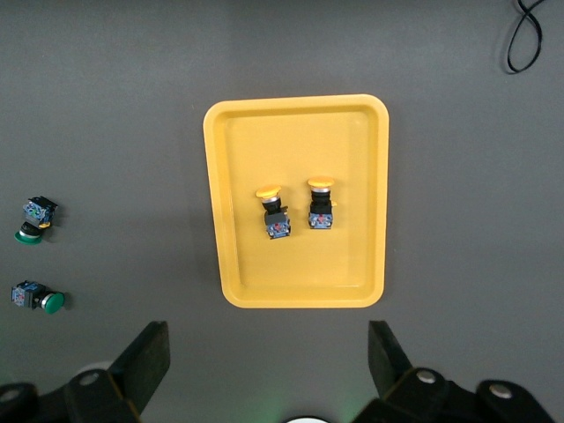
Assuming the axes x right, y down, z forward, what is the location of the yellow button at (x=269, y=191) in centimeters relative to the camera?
-2.3, -3.1, 51.0
